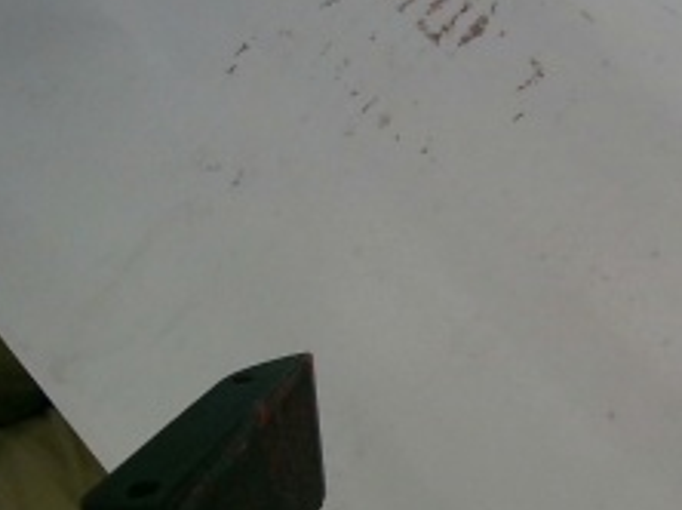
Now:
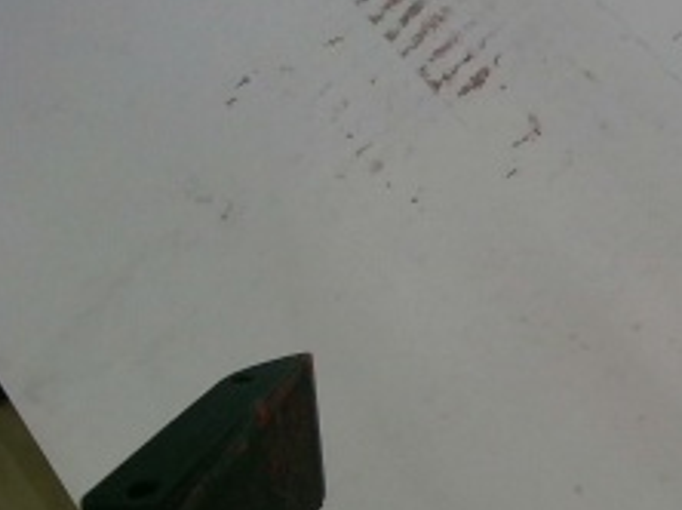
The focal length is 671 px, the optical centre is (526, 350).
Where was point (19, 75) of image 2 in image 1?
[13, 60]
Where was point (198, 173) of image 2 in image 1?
[205, 142]
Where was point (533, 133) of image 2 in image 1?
[536, 76]
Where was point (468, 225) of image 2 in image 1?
[480, 171]
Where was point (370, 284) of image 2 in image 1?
[388, 235]
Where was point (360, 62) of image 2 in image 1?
[358, 21]
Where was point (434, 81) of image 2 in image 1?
[433, 33]
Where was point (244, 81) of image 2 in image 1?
[242, 48]
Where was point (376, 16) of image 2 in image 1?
out of view
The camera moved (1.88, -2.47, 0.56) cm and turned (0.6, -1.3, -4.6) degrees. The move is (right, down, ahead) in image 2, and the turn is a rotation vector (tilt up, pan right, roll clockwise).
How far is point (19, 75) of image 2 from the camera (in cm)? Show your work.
In image 1: (13, 60)
Lens distortion: small
With the camera's turn undone = (13, 60) rotated by (-0.6, 1.3, 4.6) degrees = (63, 34)
Disparity in x = 63 - 19 = 44 px
Pixels from centre = 63 - 526 = -463 px
Depth = (focal length * move right - pixels from centre * move ahead) / disparity = (671 * 1.88 - (-463) * 0.56) / 44 = (1261.48 - (-259.28)) / 44 = 1520.76 / 44 = 34.6 cm
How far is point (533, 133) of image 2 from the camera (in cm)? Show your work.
In image 1: (536, 76)
Lens distortion: small
With the camera's turn undone = (536, 76) rotated by (-0.6, 1.3, 4.6) degrees = (573, 86)
Disparity in y = 86 - 133 = -47 px
Pixels from centre = 86 - 350 = -264 px
Depth = (focal length * move down - pixels from centre * move ahead) / disparity = (671 * (-2.47) - (-264) * 0.56) / (-47) = (-1657.37 - (-147.84)) / (-47) = -1509.53 / (-47) = 32.1 cm
